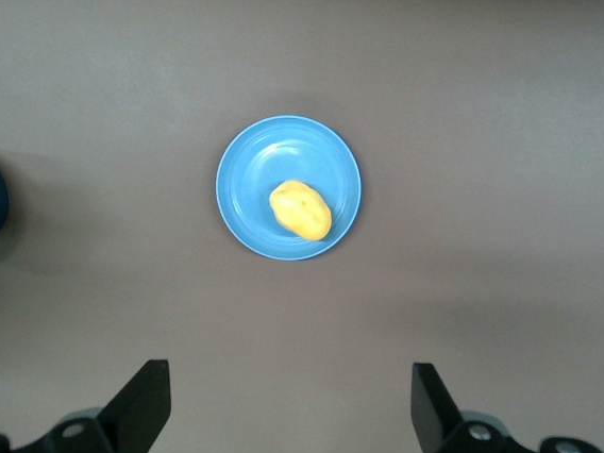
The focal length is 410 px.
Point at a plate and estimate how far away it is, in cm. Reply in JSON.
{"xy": [282, 148], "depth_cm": 57.6}
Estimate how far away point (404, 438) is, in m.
0.647
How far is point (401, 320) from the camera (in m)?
0.618
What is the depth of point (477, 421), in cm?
10.9
